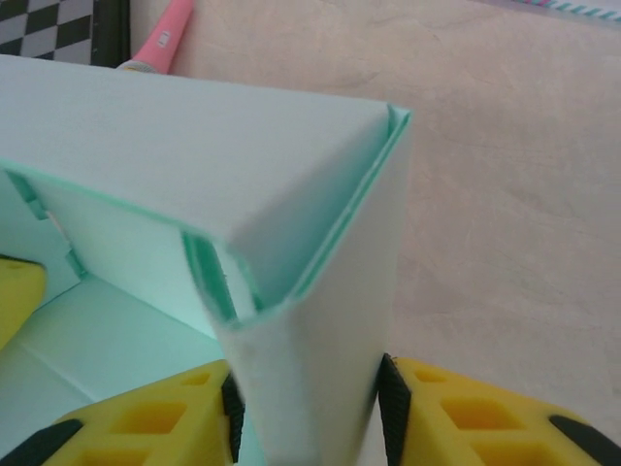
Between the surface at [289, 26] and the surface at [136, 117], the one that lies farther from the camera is the surface at [289, 26].
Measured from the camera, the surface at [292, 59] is 14.9 inches away.
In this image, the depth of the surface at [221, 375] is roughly 3.1 inches.
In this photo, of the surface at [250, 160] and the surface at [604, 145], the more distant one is the surface at [604, 145].
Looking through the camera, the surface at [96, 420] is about 2.5 inches away.
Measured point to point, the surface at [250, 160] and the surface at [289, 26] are 15.7 inches apart.
